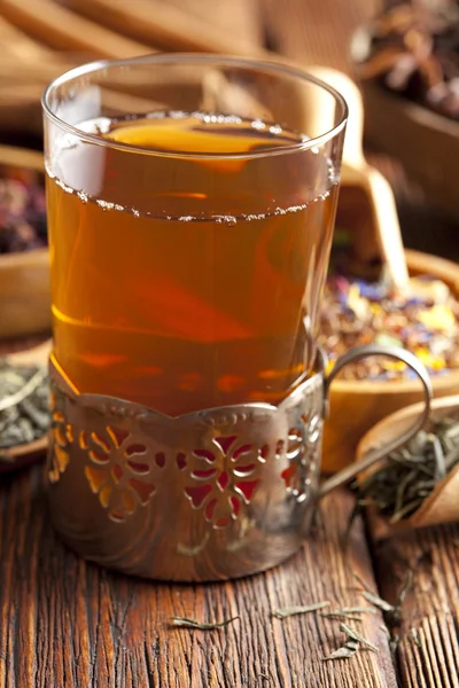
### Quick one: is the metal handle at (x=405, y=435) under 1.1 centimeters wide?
Nope.

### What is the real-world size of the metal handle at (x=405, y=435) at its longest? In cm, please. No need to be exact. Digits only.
4

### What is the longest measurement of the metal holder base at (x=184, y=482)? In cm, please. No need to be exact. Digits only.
6

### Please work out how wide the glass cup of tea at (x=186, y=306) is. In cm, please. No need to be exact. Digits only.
6

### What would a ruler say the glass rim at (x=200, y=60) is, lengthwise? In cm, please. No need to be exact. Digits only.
7

